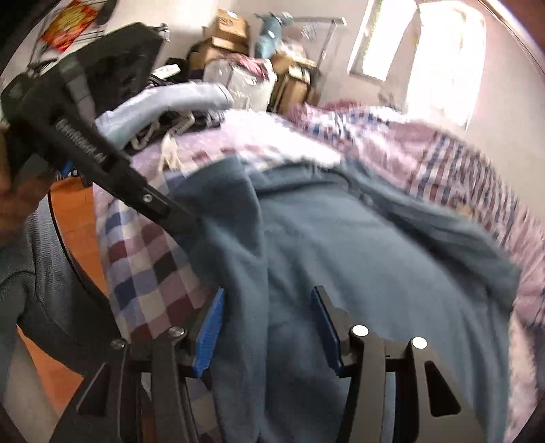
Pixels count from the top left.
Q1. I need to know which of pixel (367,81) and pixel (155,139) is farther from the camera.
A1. pixel (367,81)

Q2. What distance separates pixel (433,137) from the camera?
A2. approx. 0.653 meters

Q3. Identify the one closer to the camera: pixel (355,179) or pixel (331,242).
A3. pixel (331,242)

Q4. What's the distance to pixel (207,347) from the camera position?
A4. approx. 0.077 meters

